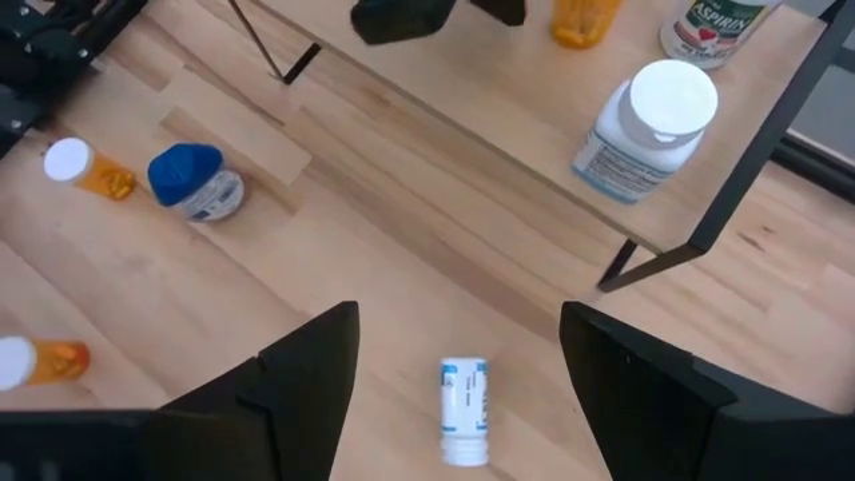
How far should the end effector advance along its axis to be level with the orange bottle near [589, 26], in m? 0.217 m
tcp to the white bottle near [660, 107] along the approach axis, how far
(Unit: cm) 11.2 cm
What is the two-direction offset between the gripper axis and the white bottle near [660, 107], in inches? 3.9 in right, 1.8 in up
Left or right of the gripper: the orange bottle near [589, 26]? Right
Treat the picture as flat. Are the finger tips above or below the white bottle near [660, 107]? Below
